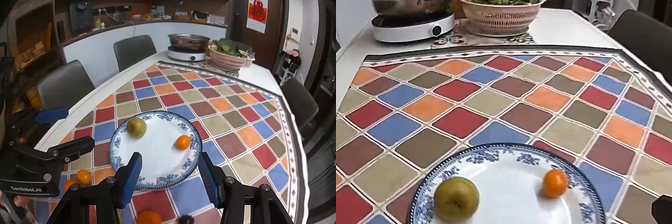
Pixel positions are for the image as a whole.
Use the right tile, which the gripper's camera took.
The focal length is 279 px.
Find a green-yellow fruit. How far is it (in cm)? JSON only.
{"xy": [456, 199], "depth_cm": 28.0}
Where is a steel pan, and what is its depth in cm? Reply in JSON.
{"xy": [413, 2], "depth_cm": 62.8}
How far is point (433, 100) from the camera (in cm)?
48.9
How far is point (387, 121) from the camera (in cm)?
44.3
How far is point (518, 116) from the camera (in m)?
0.455
